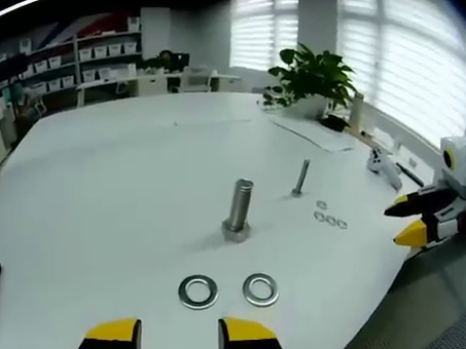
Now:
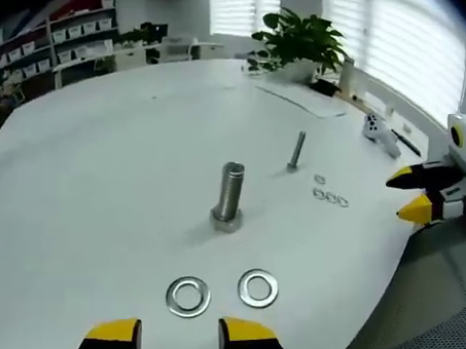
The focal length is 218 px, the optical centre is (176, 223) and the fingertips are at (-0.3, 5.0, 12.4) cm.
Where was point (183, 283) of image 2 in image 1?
[194, 280]
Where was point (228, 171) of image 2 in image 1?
[239, 186]
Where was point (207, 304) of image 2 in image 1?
[215, 299]
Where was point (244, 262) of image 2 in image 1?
[250, 266]
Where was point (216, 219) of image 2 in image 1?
[227, 229]
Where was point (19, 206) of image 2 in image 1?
[42, 205]
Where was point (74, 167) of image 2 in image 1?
[98, 178]
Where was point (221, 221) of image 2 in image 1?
[231, 231]
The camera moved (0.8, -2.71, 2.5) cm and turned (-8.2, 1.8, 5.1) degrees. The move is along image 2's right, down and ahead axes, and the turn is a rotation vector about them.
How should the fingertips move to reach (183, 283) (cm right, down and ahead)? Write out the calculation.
In image 1: (194, 280)
Lens distortion: small
With the camera's turn undone = (194, 280) rotated by (8.2, -1.8, -5.1) degrees = (190, 246)
Disparity in y = 246 - 283 = -37 px
Pixels from centre = 246 - 223 = 23 px
Depth = (focal length * move down - pixels from centre * move ahead) / disparity = (218 * (-2.71) - 23 * 2.5) / (-37) = (-590.78 - 57.5) / (-37) = -648.28 / (-37) = 17.5 cm
Right of the camera = (x - centre x) * depth / focal length = (183 - 176) * 17.5 / 218 = 0.6 cm
Down from the camera = (y - centre y) * depth / focal length = (283 - 223) * 17.5 / 218 = 4.8 cm
From the fingertips = (right, down, depth) - fingertips = (0.6, 4.8, 17.5) - (-0.3, 5.0, 12.4) = (0.9, -0.2, 5.1) cm
Between the fingers? no
